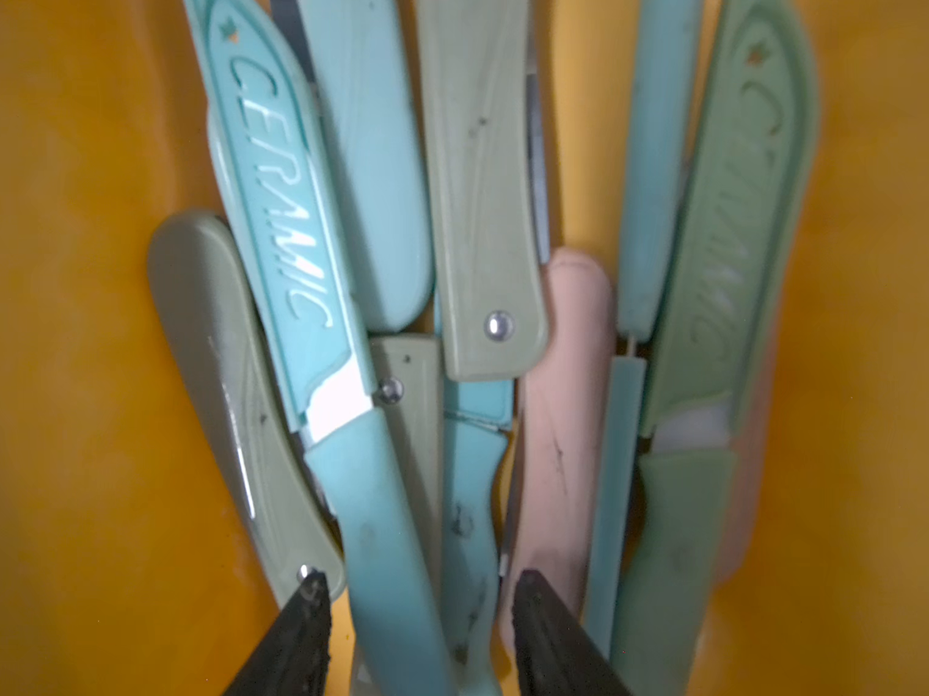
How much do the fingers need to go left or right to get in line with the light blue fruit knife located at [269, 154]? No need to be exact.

1in left.

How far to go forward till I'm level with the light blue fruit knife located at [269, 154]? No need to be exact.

1in.

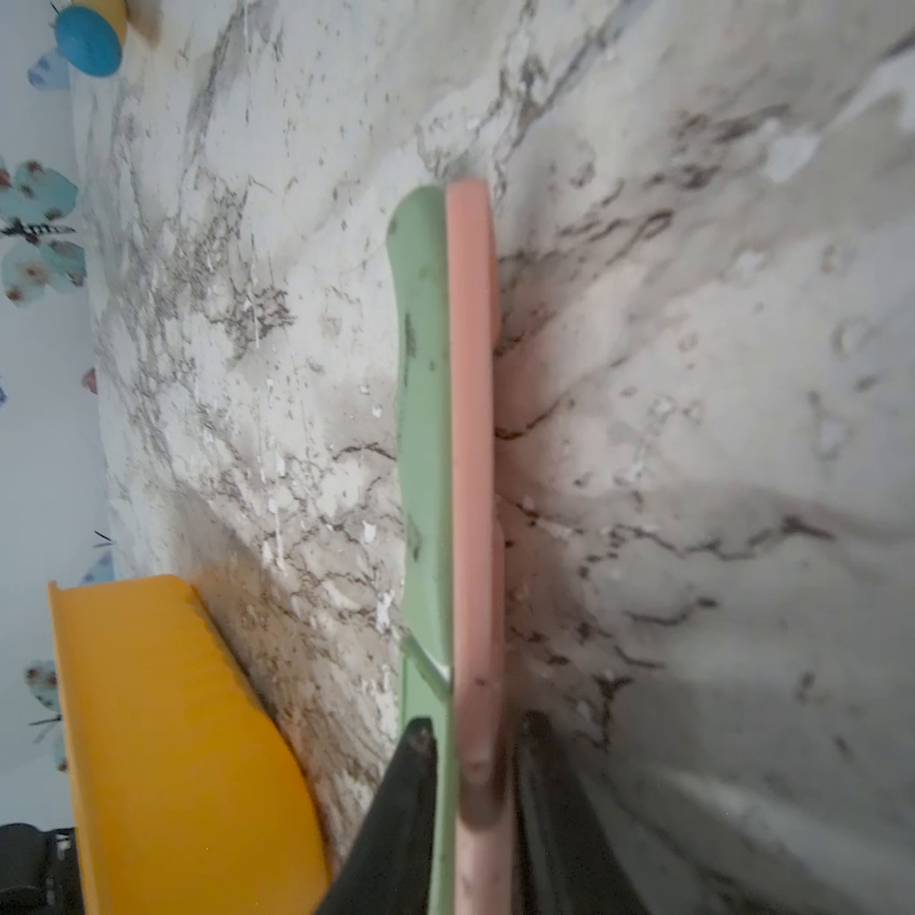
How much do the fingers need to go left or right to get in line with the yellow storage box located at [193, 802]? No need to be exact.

3in left.

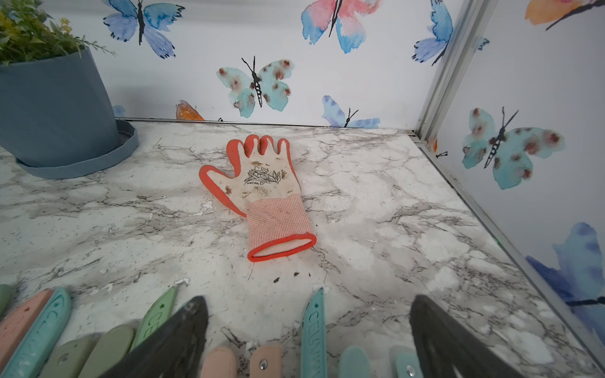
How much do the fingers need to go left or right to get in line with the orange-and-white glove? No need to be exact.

2in left.

